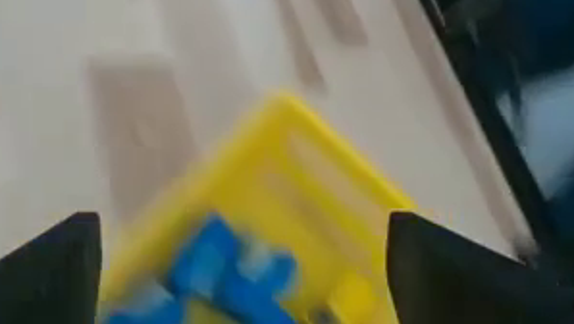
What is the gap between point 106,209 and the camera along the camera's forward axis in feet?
0.913

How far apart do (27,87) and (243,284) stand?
0.137 meters

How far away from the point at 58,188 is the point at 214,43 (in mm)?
122

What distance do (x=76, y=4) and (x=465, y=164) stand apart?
0.239 m

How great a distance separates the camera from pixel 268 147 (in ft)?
0.955

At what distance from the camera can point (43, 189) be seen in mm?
269

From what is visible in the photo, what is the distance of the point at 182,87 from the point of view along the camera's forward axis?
0.322 meters

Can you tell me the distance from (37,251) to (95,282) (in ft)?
0.050

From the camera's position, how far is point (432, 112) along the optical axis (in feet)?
1.282

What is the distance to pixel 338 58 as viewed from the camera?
376 mm

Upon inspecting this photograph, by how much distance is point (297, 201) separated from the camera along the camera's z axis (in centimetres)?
30.9

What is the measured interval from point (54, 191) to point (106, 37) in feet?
0.295

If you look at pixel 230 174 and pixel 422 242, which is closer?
pixel 422 242

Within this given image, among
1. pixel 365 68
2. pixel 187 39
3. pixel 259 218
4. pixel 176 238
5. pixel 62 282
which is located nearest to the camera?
pixel 62 282

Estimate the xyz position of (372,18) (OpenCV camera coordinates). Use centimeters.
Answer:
(5.2, -9.1, 40.3)

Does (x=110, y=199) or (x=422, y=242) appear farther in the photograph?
(x=110, y=199)

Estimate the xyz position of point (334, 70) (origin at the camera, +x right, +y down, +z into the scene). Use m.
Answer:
(0.026, -0.054, 0.372)

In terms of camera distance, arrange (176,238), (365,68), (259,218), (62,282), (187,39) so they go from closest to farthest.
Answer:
1. (62,282)
2. (176,238)
3. (259,218)
4. (187,39)
5. (365,68)

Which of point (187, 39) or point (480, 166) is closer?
point (187, 39)

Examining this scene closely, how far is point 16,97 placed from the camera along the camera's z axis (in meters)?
0.280

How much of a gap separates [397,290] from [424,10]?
1.145ft

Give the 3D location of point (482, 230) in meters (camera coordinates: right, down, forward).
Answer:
(0.106, 0.037, 0.369)

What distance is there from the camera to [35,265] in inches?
3.09
